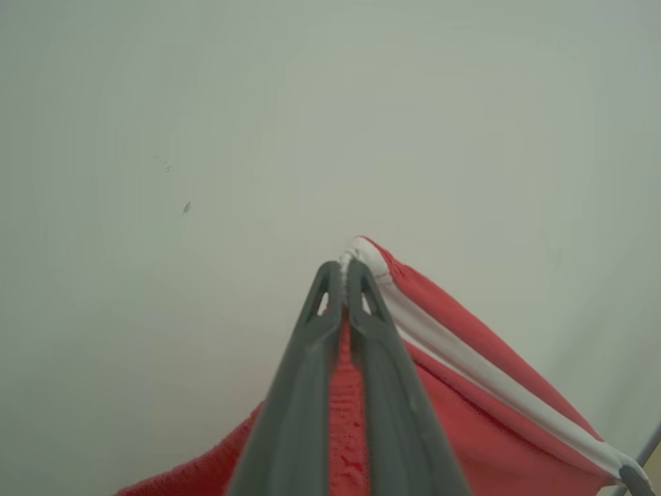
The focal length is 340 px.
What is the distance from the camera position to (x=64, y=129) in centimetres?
22.5

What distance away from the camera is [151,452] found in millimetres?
298

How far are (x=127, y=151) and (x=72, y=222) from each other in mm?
65

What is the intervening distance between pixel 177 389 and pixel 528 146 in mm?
499

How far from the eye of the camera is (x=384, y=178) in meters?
0.364

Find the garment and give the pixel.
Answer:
(474, 413)

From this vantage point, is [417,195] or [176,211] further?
[417,195]

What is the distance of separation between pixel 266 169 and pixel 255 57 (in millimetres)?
89

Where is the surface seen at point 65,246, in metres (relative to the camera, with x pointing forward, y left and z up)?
(0.239, 0.193, 0.002)

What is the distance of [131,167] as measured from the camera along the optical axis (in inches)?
9.73

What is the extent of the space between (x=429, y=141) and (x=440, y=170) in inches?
1.44

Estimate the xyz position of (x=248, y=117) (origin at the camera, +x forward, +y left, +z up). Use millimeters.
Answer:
(277, 67, 108)

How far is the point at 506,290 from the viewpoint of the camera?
47.2cm

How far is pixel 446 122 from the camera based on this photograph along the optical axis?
38.2cm

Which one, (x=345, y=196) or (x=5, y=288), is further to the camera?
(x=345, y=196)

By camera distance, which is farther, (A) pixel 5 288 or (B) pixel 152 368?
(B) pixel 152 368

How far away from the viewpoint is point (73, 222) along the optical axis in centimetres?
23.8

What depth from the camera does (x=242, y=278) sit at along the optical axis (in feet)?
0.992
